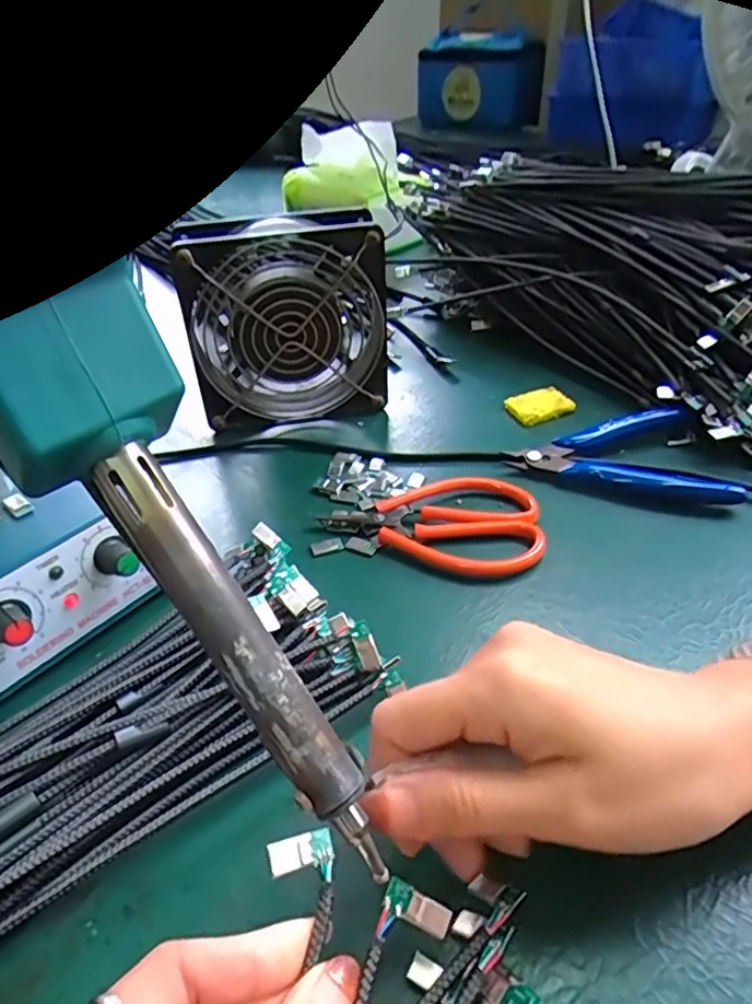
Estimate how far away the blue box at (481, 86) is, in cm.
117.4
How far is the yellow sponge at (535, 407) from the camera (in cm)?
42.1
